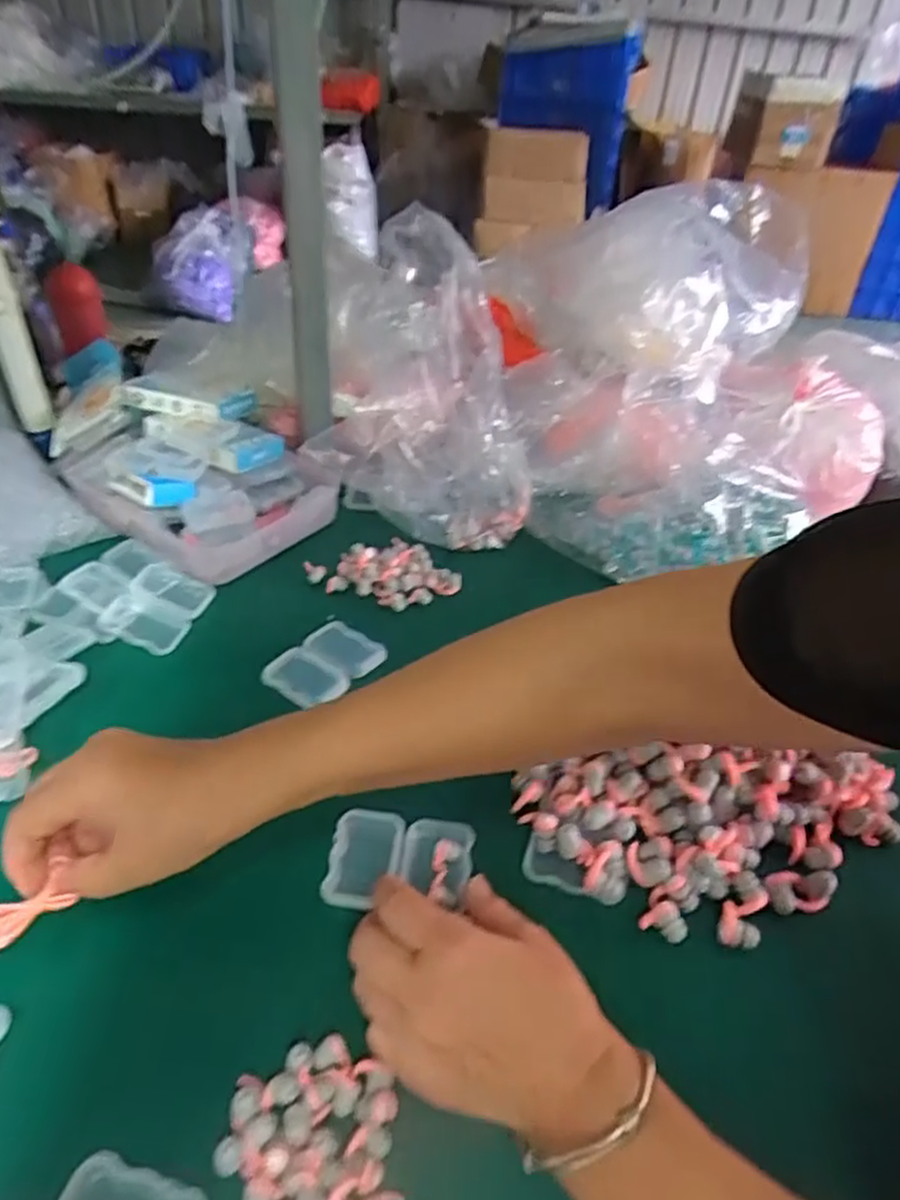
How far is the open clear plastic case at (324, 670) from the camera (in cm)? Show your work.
Opposite edges: (281, 696), (367, 637)
Physical span ≈ 7.6 cm
Span in the image = sqrt((367 - 281)^2 + (696 - 637)^2) = 104 px
Focal length ≈ 730 px
Distance = focal length * physical span / span in the image = 730 * 7.6 / 104 = 53.3 cm
